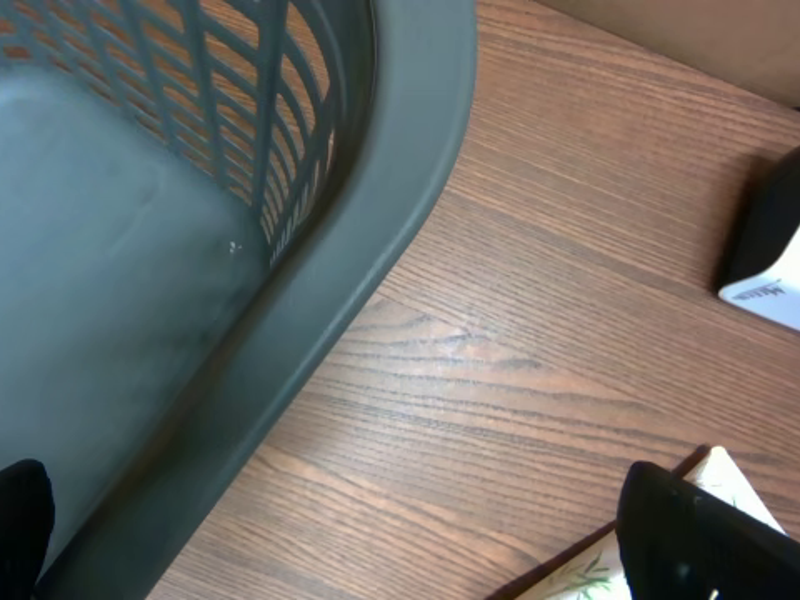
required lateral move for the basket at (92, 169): Left
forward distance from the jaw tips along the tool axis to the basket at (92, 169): 29 centimetres
